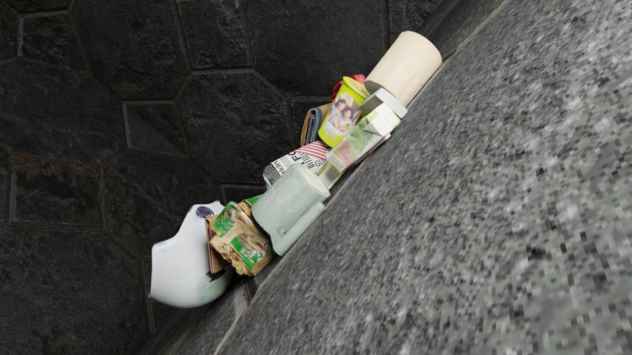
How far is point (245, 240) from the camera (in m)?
0.752
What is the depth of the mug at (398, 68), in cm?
76.0
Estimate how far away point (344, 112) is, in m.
0.834
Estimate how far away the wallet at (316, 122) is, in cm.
96.0
